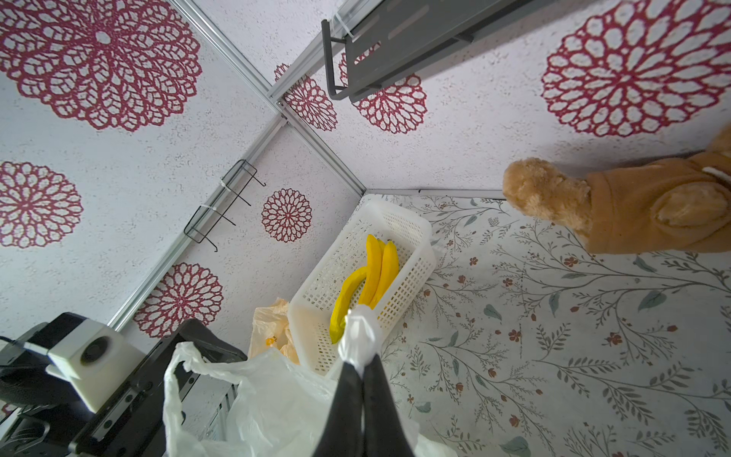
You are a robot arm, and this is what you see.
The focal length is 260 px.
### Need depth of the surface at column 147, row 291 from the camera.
Around 65.0 cm

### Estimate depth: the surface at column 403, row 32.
Around 32.7 cm

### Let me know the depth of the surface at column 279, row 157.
Around 82.9 cm

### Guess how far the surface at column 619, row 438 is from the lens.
Around 26.6 cm

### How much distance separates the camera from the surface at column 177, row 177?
Around 68.5 cm

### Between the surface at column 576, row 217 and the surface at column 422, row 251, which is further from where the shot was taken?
The surface at column 422, row 251

